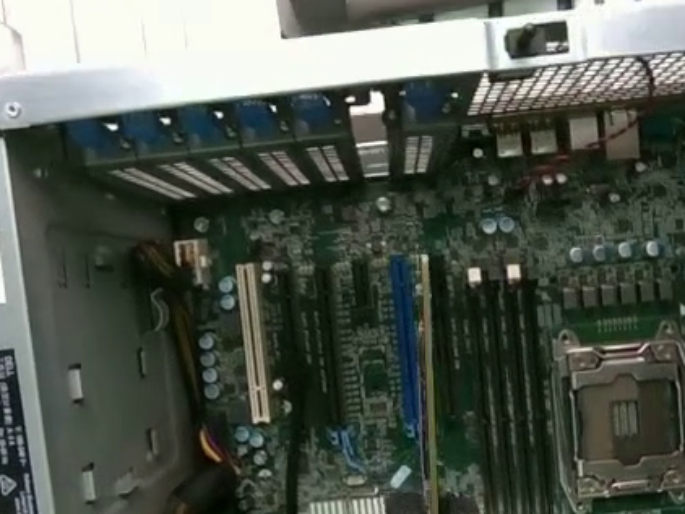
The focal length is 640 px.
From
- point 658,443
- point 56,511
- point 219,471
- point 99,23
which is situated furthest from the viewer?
point 99,23

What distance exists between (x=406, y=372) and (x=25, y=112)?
21.3 cm

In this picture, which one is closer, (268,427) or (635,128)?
(635,128)

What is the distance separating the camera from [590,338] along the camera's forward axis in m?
0.339

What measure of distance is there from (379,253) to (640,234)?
0.471 feet

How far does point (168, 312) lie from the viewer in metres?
0.325

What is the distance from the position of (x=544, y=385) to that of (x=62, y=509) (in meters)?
0.240

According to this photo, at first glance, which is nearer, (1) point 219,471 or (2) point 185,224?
(1) point 219,471

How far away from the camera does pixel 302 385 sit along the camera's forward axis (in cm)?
34.8

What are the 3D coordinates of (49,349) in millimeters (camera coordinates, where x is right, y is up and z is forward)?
(-102, -33, 228)

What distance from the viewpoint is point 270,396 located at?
34.4 cm

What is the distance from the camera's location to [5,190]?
0.218 m

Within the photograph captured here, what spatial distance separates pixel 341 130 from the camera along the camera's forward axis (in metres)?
0.249

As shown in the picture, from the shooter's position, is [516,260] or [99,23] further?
[99,23]

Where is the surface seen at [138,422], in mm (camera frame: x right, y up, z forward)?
(-92, -76, 292)

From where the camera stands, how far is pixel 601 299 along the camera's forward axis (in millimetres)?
336

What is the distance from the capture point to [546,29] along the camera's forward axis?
7.93 inches

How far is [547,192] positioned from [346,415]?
6.51 inches

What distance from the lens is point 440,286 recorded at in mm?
342

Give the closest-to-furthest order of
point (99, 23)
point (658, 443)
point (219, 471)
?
point (219, 471)
point (658, 443)
point (99, 23)

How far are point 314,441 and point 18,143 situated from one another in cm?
21.0

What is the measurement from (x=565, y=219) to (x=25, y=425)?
0.895 feet

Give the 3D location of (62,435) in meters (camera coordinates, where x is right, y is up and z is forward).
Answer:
(-0.098, -0.063, 0.226)
